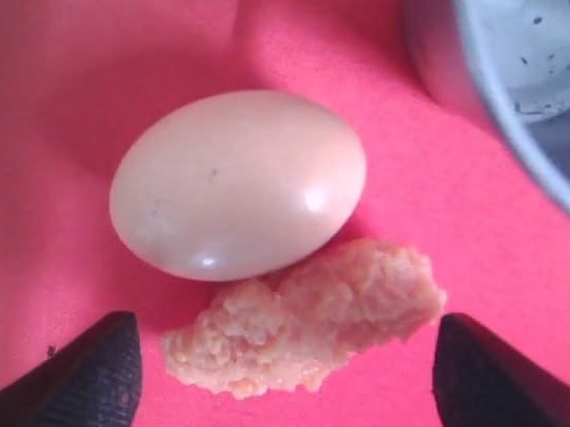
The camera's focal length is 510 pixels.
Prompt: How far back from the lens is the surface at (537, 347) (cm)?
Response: The surface at (537, 347) sits about 15.0 cm away.

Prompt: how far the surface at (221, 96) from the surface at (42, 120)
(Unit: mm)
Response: Somewhere around 55 mm.

